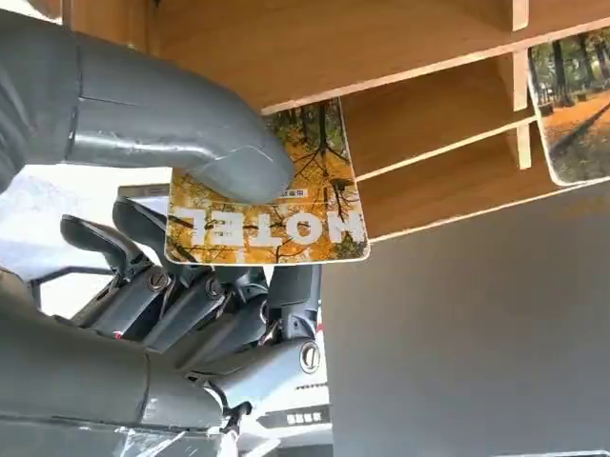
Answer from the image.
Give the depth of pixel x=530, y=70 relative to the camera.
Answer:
0.111 m.
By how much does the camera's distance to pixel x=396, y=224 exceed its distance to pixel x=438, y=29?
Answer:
0.041 m.
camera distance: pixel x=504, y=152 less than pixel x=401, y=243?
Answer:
Yes.
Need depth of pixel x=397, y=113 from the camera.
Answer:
0.126 m.
